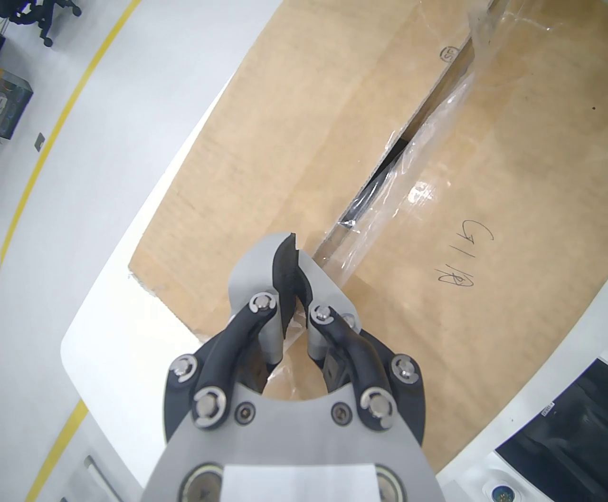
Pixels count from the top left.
The distance between the lens and the spot at (189,465) is 0.054 metres.
The camera depth at the spot at (410,268) is 0.124 metres.
The spot at (160,149) has a depth from the camera of 1.164 metres.
Judging by eye, the spot at (333,4) is 0.134 metres from the camera.
